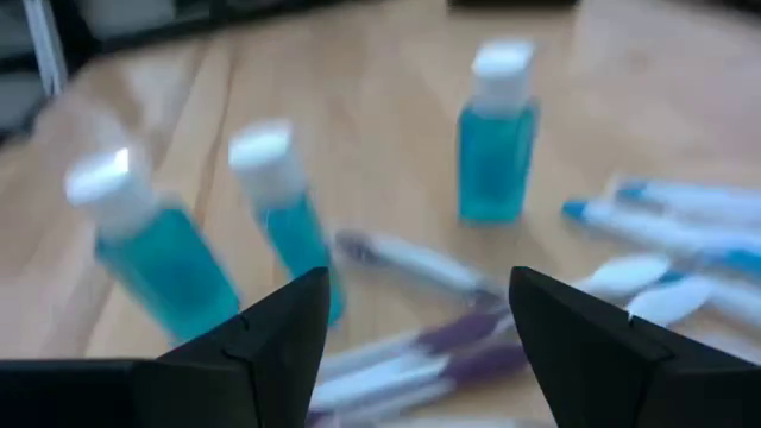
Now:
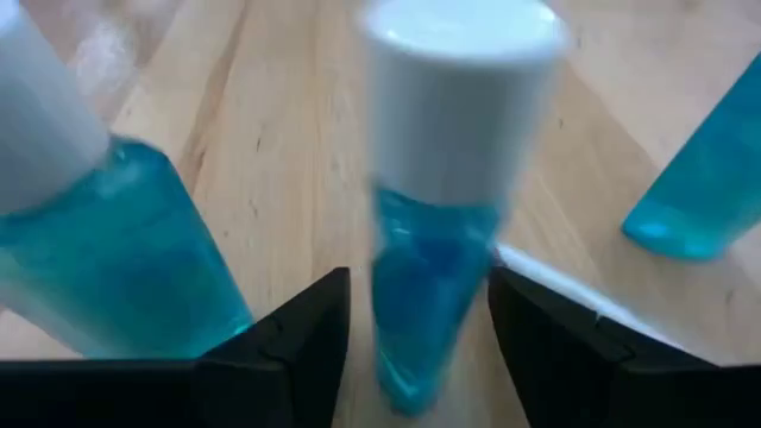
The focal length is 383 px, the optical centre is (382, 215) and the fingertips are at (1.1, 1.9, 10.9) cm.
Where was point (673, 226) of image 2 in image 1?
[482, 204]
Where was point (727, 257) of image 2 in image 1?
[520, 217]
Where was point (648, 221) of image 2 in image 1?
[470, 204]
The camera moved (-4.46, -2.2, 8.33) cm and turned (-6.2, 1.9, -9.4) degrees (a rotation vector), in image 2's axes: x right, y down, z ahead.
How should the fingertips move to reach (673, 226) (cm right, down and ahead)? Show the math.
Same point in image 1: (482, 204)
Lens distortion: small
With the camera's turn undone = (482, 204) rotated by (6.2, -1.9, 9.4) degrees = (473, 178)
Disparity in x = 473 - 673 = -200 px
Pixels from centre = 473 - 382 = 91 px
Depth = (focal length · move right - pixels from centre · move ahead) / disparity = (383 · (-4.46) - 91 · 8.33) / (-200) = (-1708.18 - 758.03) / (-200) = -2466.21 / (-200) = 12.3 cm
Right of the camera ≈ 9.5 cm
Down from the camera ≈ 0.4 cm
From the fingertips = (right, down, depth) - fingertips = (9.5, 0.4, 12.3) - (1.1, 1.9, 10.9) = (8.4, -1.5, 1.4) cm
Between the fingers? no
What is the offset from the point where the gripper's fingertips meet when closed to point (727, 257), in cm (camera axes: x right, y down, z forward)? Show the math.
Same point in image 1: (520, 217)
Lens distortion: small
With the camera's turn undone = (520, 217) rotated by (6.2, -1.9, 9.4) degrees = (507, 197)
Disparity in x = 507 - 727 = -220 px
Pixels from centre = 507 - 382 = 125 px
Depth = (focal length · move right - pixels from centre · move ahead) / disparity = (383 · (-4.46) - 125 · 8.33) / (-220) = (-1708.18 - 1041.25) / (-220) = -2749.43 / (-220) = 12.5 cm
Right of the camera = (x - centre x) · depth / focal length = (727 - 382) · 12.5 / 383 = 11.3 cm
Down from the camera = (y - centre y) · depth / focal length = (257 - 215) · 12.5 / 383 = 1.4 cm
From the fingertips = (right, down, depth) - fingertips = (11.3, 1.4, 12.5) - (1.1, 1.9, 10.9) = (10.2, -0.5, 1.6) cm
Between the fingers? no
